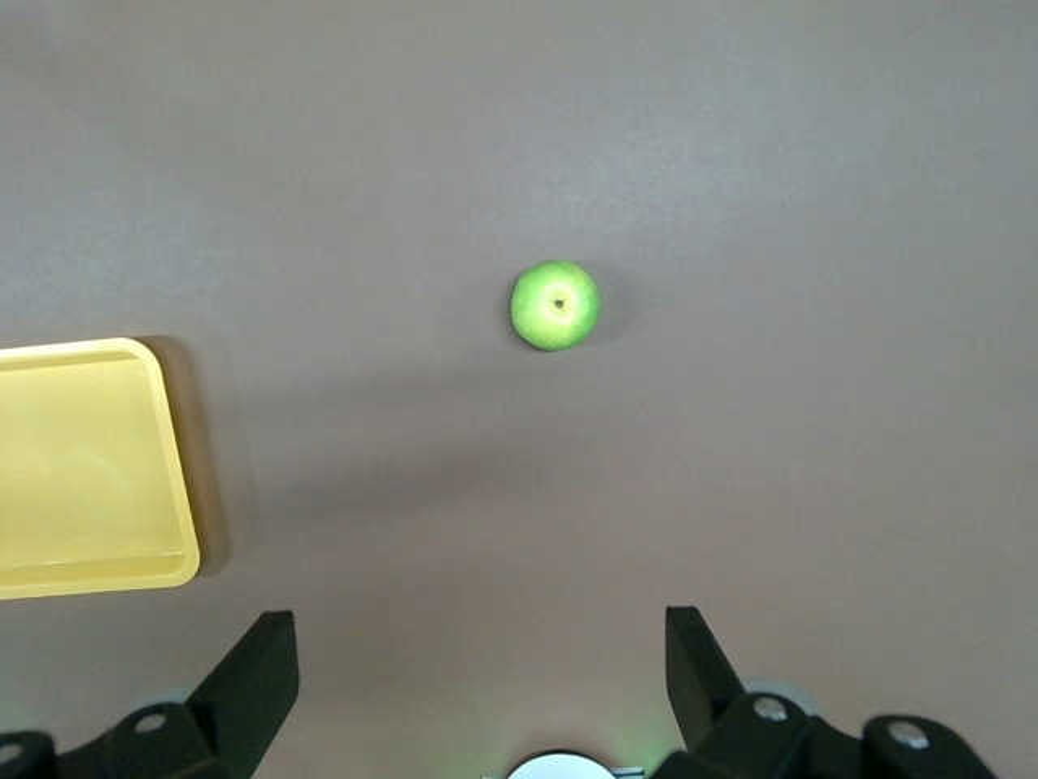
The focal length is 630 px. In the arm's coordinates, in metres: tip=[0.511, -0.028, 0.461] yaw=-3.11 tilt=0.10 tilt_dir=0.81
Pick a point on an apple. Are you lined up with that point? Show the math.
Apple: at (557, 304)
Spot straight below the gripper: (540, 365)
Error right in the picture ≈ 0.016 m
Error up in the picture ≈ 0.063 m
Picture right, in the arm's axes = (cos(yaw), sin(yaw)) = (cos(-3.11), sin(-3.11)) = (-1.000, -0.032)
Picture up, in the arm's axes = (-sin(yaw), cos(yaw)) = (0.032, -1.000)
Move = error right × picture right + error up × picture up = 0.016 × (-1.000, -0.032) + 0.063 × (0.032, -1.000) = (-0.014, -0.064) m
Target = tip + move = (0.511, -0.028) + (-0.014, -0.064) = (0.497, -0.092) m
Length of the move = √((-0.014)² + (-0.064)²) = 0.066 m
Lined up (within 0.02 m)? 0.066 ≥ 0.02, so no
